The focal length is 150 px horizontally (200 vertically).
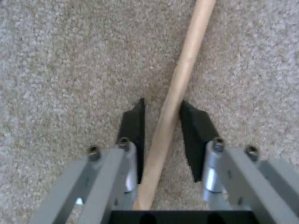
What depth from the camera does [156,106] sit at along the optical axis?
0.147 meters

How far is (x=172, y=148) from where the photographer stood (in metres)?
0.149

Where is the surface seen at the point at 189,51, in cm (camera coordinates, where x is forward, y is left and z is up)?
(13.1, -3.5, 3.9)

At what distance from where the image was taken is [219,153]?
3.19 inches

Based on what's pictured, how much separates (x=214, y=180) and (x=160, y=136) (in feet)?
0.184

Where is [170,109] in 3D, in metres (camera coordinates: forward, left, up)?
(0.132, -0.018, 0.001)

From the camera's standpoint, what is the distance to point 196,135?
0.093 m

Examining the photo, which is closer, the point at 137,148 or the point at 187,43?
the point at 137,148

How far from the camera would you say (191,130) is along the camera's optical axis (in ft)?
0.328

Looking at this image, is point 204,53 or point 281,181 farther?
point 204,53

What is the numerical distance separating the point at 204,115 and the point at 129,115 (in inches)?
2.03

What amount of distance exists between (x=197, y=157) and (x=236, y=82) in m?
0.080

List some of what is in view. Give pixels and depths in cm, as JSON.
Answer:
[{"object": "wooden stick", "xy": [174, 90], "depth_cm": 13.4}]

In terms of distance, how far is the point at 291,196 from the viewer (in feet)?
0.203

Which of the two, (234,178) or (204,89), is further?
(204,89)

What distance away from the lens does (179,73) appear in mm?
133

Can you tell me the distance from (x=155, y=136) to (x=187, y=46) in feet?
0.216

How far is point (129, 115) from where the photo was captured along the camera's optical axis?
10.5cm
